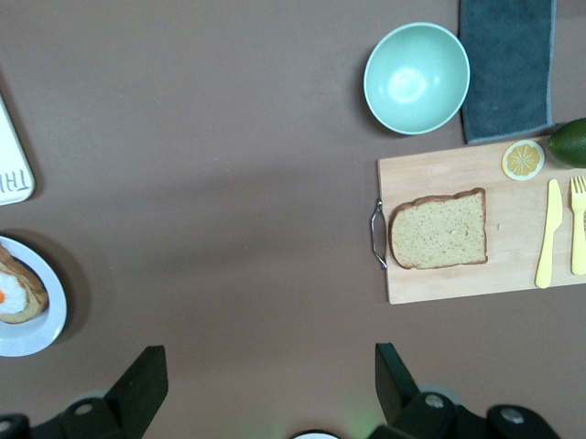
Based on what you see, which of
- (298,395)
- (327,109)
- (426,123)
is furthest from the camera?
(298,395)

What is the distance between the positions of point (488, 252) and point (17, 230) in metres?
0.76

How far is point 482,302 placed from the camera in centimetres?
57.8

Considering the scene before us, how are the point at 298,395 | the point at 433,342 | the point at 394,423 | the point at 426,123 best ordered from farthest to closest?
the point at 298,395 → the point at 433,342 → the point at 426,123 → the point at 394,423

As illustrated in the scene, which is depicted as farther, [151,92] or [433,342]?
[433,342]

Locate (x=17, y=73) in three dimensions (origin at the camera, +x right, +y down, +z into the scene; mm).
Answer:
(-402, -214, 510)

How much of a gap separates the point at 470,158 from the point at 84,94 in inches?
22.47

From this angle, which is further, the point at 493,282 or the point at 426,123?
the point at 493,282

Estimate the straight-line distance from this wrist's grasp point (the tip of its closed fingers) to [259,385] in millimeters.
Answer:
532

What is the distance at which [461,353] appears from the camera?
60.4cm

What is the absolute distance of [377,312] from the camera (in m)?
0.59

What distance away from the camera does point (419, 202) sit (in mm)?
520

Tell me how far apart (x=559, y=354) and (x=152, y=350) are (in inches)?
27.77

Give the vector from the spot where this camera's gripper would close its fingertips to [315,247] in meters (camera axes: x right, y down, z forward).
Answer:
(0.043, -0.018, 0.400)

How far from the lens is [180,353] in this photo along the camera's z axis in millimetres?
625

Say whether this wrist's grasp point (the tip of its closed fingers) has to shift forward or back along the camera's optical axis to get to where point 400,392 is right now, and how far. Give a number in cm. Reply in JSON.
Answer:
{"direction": "back", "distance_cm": 5.0}

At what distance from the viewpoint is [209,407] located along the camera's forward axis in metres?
0.65

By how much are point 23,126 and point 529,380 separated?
92.5 cm

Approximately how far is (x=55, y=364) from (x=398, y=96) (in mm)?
744

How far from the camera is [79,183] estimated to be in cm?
55.0

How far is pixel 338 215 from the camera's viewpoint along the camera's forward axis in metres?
0.55

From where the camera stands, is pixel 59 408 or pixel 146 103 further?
pixel 59 408

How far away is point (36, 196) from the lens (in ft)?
1.83

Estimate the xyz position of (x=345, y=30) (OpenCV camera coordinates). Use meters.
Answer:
(0.069, -0.260, 0.481)

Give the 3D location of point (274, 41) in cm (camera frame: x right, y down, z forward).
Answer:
(-2.9, -24.8, 48.7)

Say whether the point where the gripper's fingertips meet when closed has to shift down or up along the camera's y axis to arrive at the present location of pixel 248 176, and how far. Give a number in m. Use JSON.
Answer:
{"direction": "up", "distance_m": 0.128}

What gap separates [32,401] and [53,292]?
268 millimetres
